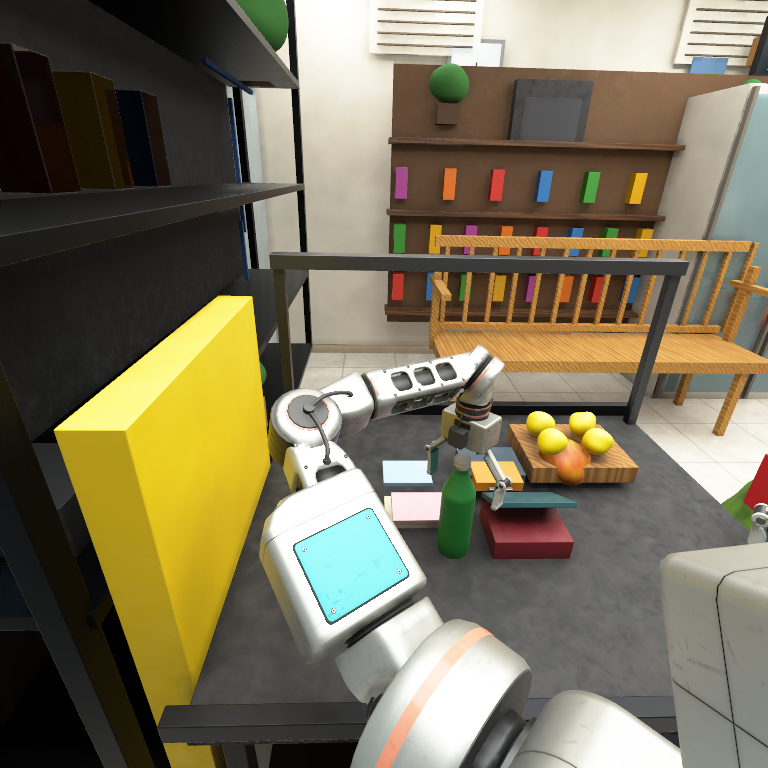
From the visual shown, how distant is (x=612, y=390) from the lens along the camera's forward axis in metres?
3.811

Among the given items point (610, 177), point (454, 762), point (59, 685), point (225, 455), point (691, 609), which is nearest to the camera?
point (691, 609)

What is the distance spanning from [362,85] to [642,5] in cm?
219.5

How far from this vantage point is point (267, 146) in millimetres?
3685

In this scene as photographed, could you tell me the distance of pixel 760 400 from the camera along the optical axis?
3699mm

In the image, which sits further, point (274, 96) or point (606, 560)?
point (274, 96)

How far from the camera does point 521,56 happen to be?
3.471m

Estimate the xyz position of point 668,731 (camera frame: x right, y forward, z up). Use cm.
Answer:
(42.5, 66.1, -52.0)

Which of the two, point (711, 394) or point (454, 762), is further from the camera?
point (711, 394)

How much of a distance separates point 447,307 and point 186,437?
3.439 meters

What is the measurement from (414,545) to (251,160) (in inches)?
133.57

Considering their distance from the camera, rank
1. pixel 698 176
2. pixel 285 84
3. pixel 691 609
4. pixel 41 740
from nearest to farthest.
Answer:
pixel 691 609, pixel 41 740, pixel 285 84, pixel 698 176

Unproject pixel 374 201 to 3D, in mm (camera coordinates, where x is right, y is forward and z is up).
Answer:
(-84, 3892, 1606)

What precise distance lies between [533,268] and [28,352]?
1278 millimetres

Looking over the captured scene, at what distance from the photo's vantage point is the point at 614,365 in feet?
9.413

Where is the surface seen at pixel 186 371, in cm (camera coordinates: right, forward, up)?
(-29.6, 66.4, 1.9)

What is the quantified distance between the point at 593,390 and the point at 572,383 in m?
0.186

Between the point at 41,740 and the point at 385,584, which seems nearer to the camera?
the point at 385,584

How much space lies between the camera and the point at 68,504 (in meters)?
0.685

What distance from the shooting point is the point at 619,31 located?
134.68 inches

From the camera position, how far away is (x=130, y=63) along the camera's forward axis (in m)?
1.427

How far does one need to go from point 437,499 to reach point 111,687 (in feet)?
2.320

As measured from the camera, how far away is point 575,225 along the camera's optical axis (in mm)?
3642
